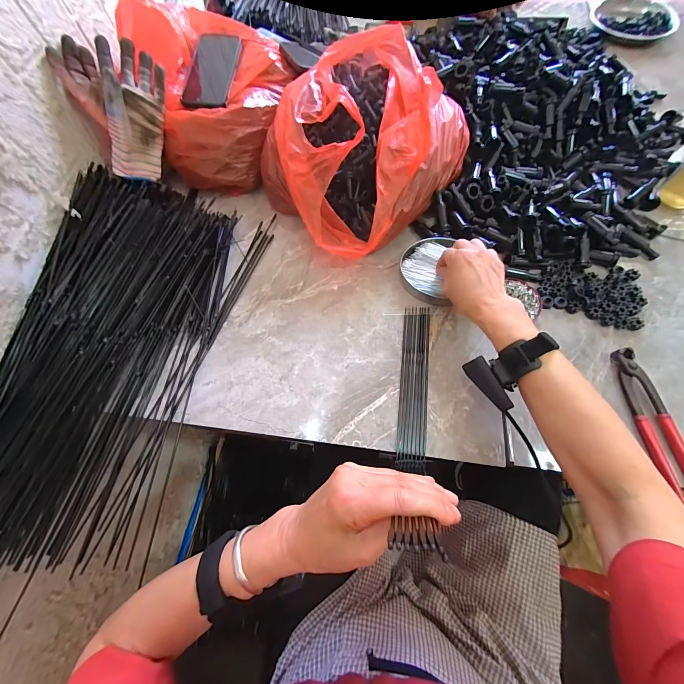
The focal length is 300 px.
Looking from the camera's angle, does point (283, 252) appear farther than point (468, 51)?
No

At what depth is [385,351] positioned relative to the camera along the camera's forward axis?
44.0cm

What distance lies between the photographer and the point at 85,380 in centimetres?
40.6

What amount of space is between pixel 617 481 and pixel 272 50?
30.92 inches

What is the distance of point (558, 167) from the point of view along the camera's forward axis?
543mm

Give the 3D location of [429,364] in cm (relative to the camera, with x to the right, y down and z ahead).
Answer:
(12.6, 3.3, 42.8)

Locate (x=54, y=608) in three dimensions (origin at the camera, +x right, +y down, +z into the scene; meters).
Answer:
(-0.500, 0.463, 0.514)

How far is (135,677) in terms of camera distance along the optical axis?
0.23 metres

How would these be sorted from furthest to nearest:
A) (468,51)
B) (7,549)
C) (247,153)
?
(468,51)
(247,153)
(7,549)

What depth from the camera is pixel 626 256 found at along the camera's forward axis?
19.22 inches

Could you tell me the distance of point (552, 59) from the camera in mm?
551

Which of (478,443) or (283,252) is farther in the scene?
(283,252)

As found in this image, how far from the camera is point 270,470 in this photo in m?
1.05

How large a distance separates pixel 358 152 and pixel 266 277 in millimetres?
254

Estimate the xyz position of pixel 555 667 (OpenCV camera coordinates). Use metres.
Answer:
(0.282, 0.430, 0.390)

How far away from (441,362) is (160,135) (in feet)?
1.96

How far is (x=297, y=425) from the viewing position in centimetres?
40.3

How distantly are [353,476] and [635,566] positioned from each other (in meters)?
0.20

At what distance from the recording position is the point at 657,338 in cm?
43.1

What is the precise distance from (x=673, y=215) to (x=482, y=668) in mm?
781

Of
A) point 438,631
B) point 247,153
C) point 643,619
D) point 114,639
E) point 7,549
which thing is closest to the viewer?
point 643,619

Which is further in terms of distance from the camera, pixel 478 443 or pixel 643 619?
pixel 478 443

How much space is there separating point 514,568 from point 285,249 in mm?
606
